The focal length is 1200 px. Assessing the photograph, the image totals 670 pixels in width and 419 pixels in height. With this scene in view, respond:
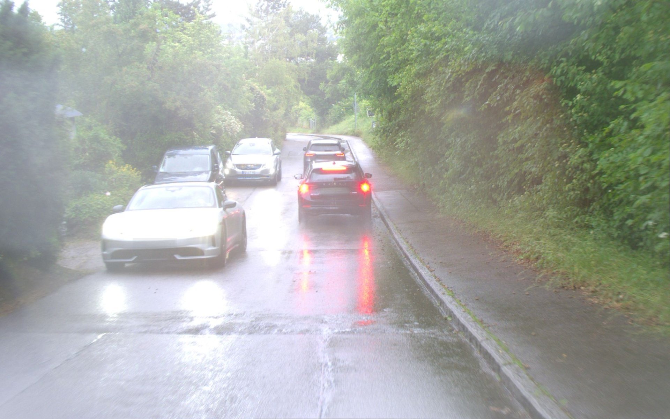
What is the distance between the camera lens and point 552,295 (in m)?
13.7

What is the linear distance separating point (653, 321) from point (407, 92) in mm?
19942

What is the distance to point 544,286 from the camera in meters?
14.5

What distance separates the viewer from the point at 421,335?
38.8 feet

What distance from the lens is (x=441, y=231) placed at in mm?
24368

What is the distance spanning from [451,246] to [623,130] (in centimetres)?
613

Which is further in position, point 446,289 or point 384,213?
point 384,213

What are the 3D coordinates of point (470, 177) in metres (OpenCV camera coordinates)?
(3.03, -0.61, 26.18)

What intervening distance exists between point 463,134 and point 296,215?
4.23 meters

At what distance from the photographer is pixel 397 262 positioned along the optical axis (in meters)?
19.7

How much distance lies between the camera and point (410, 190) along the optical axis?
38.2 m

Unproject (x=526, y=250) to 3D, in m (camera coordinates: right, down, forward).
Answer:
(3.11, 0.73, 19.22)

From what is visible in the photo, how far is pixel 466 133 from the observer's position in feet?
85.5

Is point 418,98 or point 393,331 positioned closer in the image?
point 393,331

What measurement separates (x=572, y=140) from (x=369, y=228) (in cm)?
1080

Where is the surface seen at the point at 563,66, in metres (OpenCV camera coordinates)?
(3.17, -1.89, 16.40)

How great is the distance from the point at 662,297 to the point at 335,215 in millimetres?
16619

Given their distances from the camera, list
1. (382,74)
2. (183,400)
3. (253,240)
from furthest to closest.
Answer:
(382,74), (253,240), (183,400)

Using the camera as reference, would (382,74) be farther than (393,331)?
Yes

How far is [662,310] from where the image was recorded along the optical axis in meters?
10.9

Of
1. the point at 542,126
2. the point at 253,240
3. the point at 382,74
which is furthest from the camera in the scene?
the point at 382,74

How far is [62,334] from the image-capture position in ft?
39.4

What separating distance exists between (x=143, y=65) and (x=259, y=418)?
3314cm
